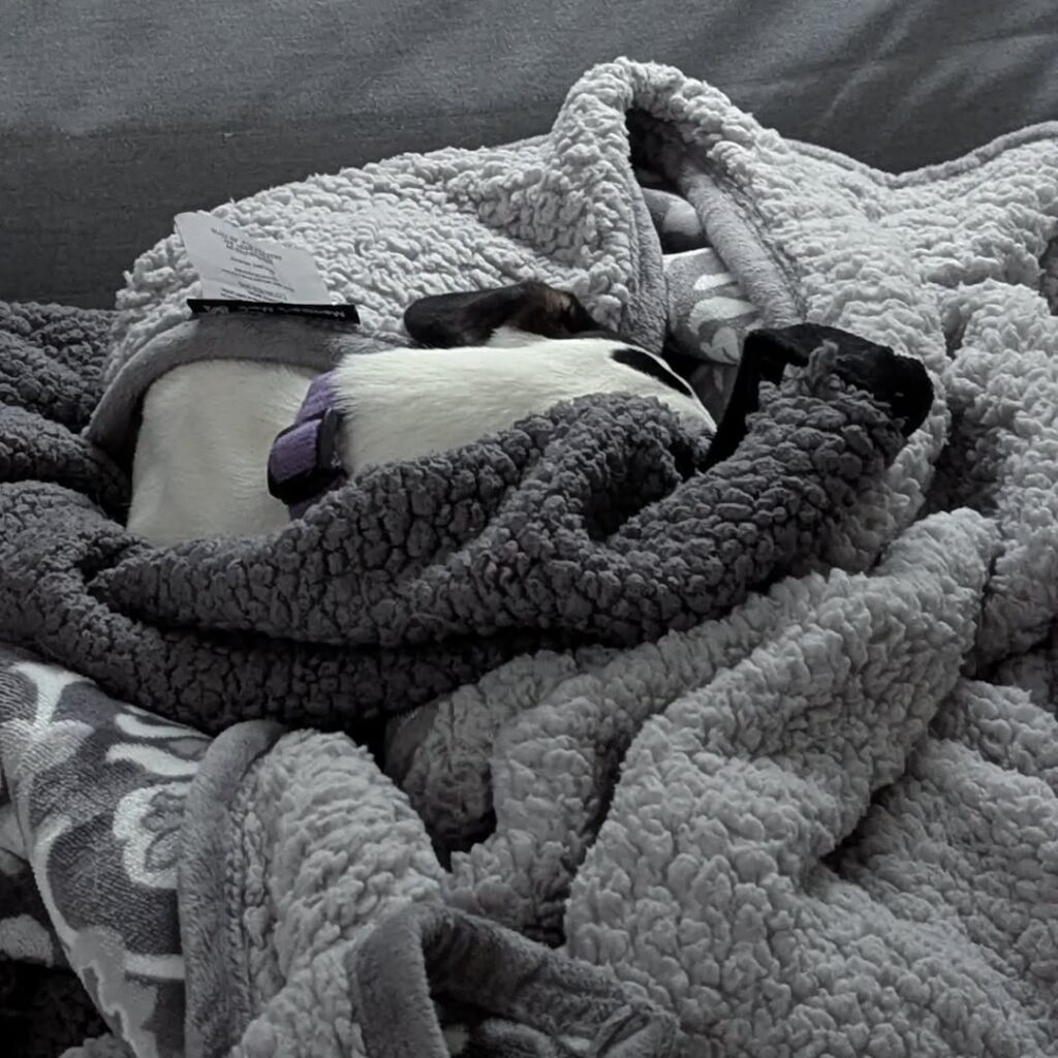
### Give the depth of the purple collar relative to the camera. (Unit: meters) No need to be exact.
The camera is separated from the purple collar by 0.84 m.

